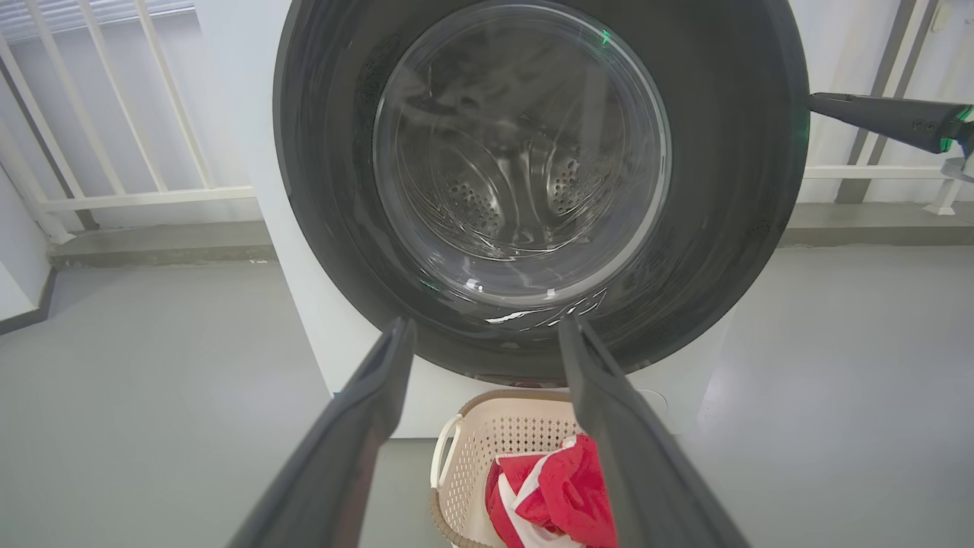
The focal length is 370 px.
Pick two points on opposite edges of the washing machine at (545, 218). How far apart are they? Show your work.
Real size ≈ 53.7 cm
Opposite edges: (265, 218), (787, 218)
Size in the image = 787 − 265 = 522 px
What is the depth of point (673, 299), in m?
0.419
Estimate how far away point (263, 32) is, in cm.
34.2
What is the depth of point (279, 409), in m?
0.717
